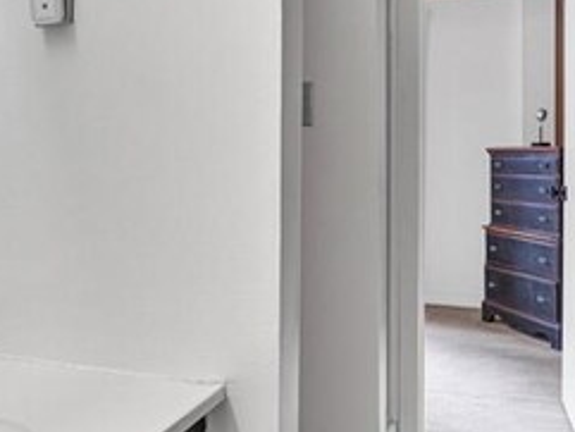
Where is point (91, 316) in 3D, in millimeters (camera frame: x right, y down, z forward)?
(-326, 166, 1273)

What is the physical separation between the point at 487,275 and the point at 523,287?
456mm

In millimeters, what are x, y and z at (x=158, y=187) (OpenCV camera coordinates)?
(-207, -46, 1230)

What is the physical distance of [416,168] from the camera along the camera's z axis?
304 centimetres

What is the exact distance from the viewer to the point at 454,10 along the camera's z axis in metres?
5.93

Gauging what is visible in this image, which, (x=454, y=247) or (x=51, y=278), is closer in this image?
(x=51, y=278)

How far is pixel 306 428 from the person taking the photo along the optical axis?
81.1 inches

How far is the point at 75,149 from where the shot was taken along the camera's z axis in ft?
4.17

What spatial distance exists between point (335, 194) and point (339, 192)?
0.01 metres

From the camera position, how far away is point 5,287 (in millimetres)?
1322

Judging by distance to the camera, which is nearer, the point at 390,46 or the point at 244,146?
the point at 244,146

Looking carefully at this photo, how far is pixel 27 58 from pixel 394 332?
2060 mm

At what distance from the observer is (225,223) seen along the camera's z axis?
1202mm

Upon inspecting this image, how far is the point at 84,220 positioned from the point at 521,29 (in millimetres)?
5023

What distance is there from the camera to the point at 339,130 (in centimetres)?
194

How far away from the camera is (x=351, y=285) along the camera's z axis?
1989 mm

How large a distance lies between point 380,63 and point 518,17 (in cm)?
414

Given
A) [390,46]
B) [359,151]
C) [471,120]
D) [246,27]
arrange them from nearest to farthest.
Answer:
[246,27]
[359,151]
[390,46]
[471,120]

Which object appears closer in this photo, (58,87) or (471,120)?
(58,87)

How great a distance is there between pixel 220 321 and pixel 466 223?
5.01 m

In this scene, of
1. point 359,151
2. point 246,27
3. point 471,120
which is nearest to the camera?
point 246,27

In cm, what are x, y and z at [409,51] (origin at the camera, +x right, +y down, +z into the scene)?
(44, -62, 300)

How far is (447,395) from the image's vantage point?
396cm
